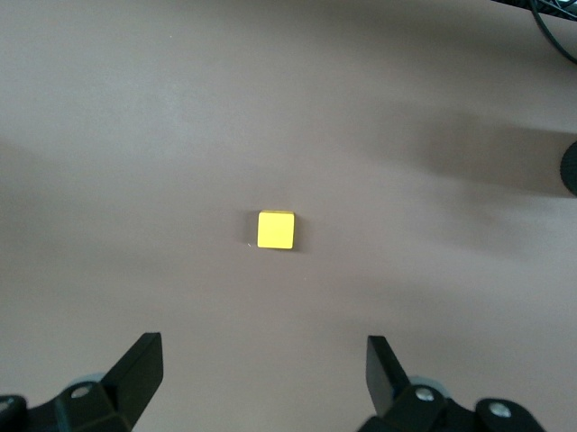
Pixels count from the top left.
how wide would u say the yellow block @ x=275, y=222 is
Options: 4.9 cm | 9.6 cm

4.9 cm

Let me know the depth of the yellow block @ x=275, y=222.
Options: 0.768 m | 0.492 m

0.492 m

